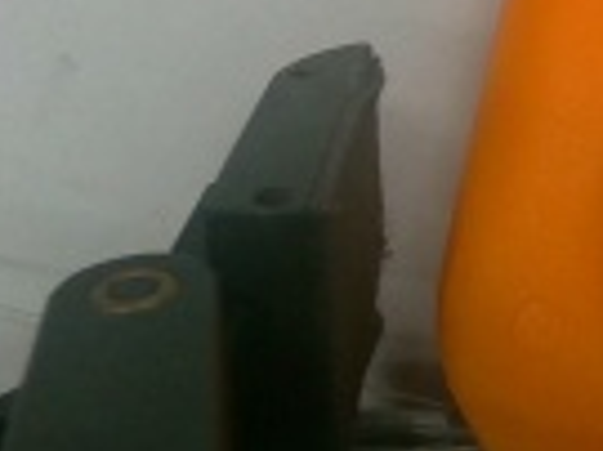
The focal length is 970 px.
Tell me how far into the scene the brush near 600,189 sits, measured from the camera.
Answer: 8.9 cm
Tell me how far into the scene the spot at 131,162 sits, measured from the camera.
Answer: 11.4 cm
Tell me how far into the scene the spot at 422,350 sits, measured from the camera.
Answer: 10.7 cm
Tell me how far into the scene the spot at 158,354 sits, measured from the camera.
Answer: 6.7 cm
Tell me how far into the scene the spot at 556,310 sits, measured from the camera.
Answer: 8.8 cm
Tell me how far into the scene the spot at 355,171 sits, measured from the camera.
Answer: 8.0 cm
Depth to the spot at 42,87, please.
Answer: 11.7 cm
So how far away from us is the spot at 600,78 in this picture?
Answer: 9.0 cm
